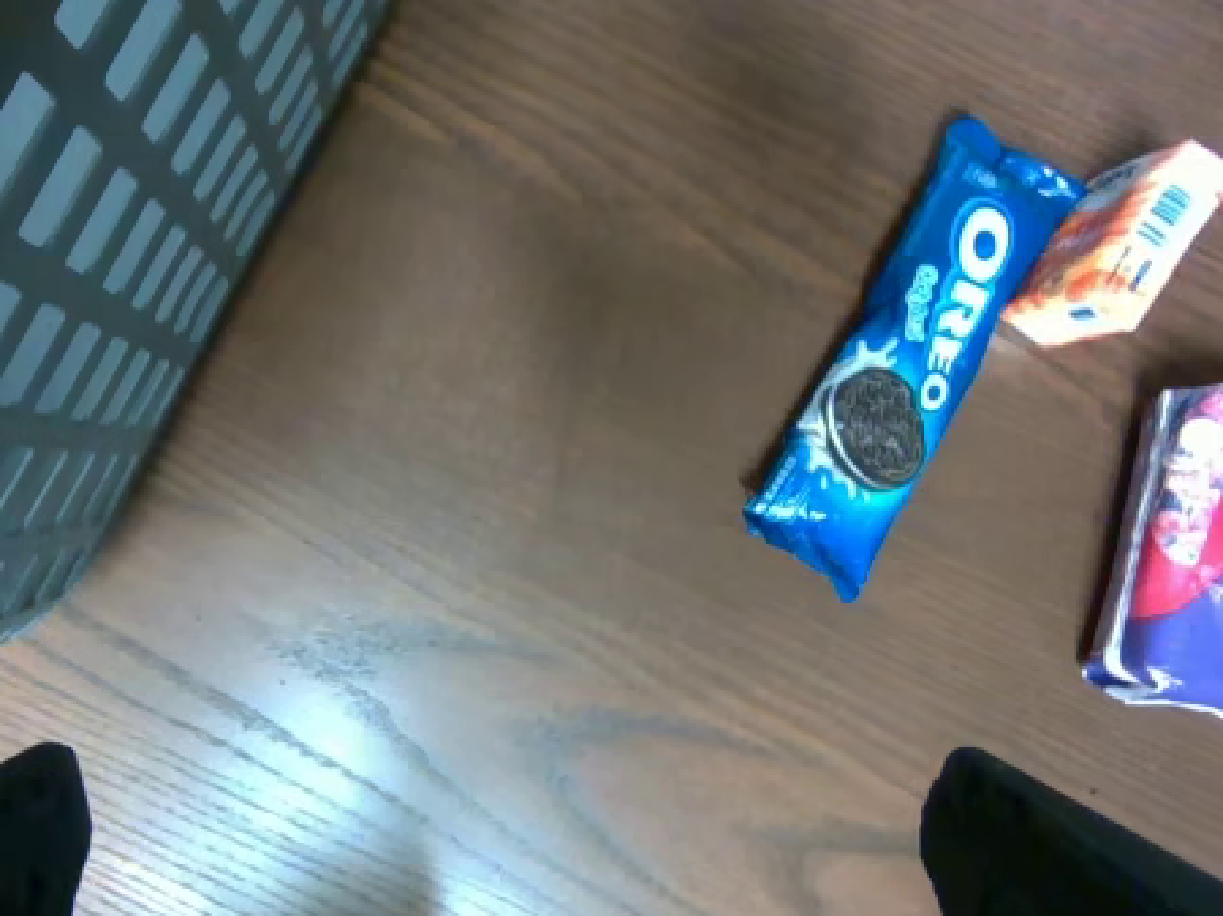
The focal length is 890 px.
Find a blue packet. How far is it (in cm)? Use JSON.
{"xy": [998, 199], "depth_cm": 35.4}
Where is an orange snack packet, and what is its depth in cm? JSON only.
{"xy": [1150, 202], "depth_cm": 32.2}
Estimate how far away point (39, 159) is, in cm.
17.1
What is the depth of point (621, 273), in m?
0.373
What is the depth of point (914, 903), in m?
0.365
